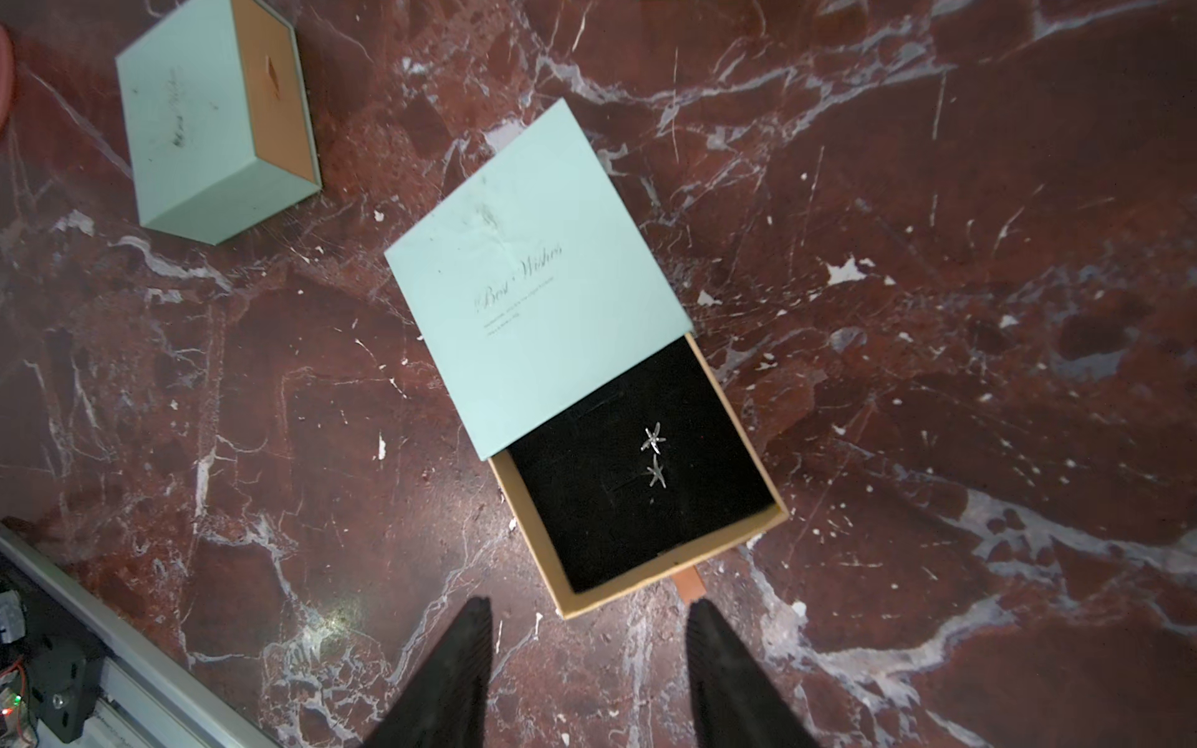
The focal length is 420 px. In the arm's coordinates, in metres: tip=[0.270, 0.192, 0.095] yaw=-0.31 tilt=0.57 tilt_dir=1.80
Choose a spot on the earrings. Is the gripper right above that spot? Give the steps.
Earrings: pixel (655, 438)
Where the gripper would land: (643, 523)
Error right in the picture ≈ 0.005 m
Error up in the picture ≈ 0.031 m
Picture right, in the arm's axes = (cos(yaw), sin(yaw)) = (cos(-0.31), sin(-0.31)) = (0.952, -0.305)
Picture up, in the arm's axes = (-sin(yaw), cos(yaw)) = (0.305, 0.952)
Move = error right × picture right + error up × picture up = 0.005 × (0.952, -0.305) + 0.031 × (0.305, 0.952) = (0.014, 0.028) m
New position = tip + move = (0.270, 0.192) + (0.014, 0.028) = (0.284, 0.220) m
Length of the move = √(0.014² + 0.028²) = 0.031 m
Lined up (within 0.02 m)? 0.031 ≥ 0.02, so no
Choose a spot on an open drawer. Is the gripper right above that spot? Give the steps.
Open drawer: pixel (525, 528)
Where the gripper would land: (643, 523)
Error right in the picture ≈ -0.042 m
Error up in the picture ≈ -0.002 m
Picture right, in the arm's axes = (cos(yaw), sin(yaw)) = (cos(-0.31), sin(-0.31)) = (0.952, -0.305)
Picture up, in the arm's axes = (-sin(yaw), cos(yaw)) = (0.305, 0.952)
Move = error right × picture right + error up × picture up = -0.042 × (0.952, -0.305) + (-0.002) × (0.305, 0.952) = (-0.041, 0.011) m
New position = tip + move = (0.270, 0.192) + (-0.041, 0.011) = (0.229, 0.203) m
Length of the move = √((-0.041)² + 0.011²) = 0.042 m
Lined up (within 0.02 m)? 0.042 ≥ 0.02, so no
